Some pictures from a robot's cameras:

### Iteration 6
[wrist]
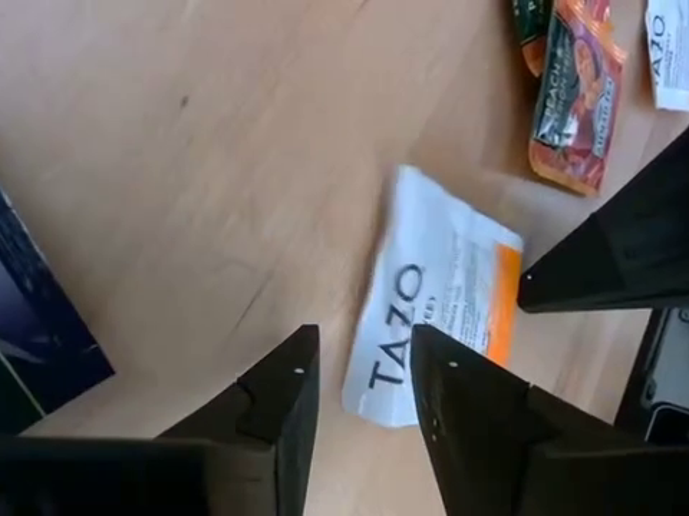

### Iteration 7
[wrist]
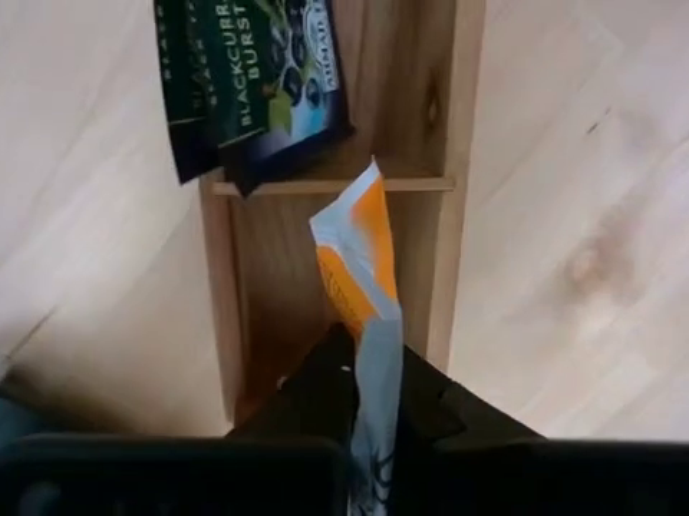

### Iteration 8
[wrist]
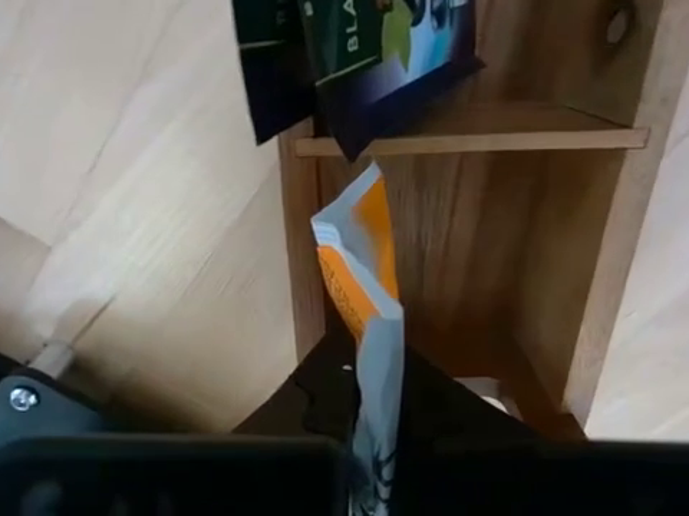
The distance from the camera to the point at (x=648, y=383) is 18.8cm.
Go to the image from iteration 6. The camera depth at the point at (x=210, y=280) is 9.5cm.
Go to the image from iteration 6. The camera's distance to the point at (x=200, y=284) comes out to 9.4cm.
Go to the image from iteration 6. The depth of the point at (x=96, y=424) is 8.3cm.
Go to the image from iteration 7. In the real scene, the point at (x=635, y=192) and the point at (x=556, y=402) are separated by 10.8cm, point to point.
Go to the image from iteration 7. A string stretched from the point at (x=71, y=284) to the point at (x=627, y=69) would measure 23.4cm.
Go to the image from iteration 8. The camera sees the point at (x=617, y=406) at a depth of 19.3cm.
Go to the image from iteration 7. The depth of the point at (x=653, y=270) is 22.0cm.
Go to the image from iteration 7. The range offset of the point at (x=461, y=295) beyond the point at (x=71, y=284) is 2.9cm.
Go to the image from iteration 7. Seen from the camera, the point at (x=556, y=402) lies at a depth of 24.1cm.
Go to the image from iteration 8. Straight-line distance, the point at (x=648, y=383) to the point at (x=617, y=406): 1.5cm.
